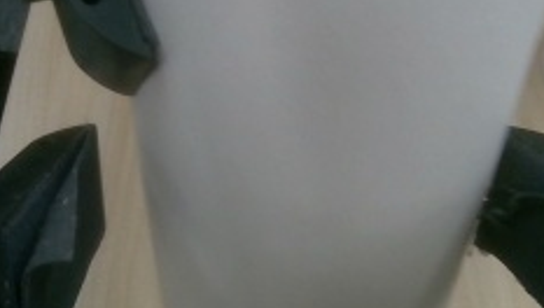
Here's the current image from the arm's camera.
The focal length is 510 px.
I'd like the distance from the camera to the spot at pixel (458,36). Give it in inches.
Looks like 2.5 inches.
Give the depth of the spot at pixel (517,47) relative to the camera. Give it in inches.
About 2.8 inches from the camera.
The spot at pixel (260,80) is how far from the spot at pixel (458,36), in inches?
roughly 1.0 inches
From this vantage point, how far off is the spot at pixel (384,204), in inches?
About 2.9 inches.
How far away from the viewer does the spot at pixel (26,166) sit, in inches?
The camera is 2.9 inches from the spot at pixel (26,166).
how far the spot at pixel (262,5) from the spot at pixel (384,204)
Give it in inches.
They're about 1.3 inches apart.
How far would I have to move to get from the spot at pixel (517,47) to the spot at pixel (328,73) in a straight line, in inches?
Estimated: 1.1 inches.
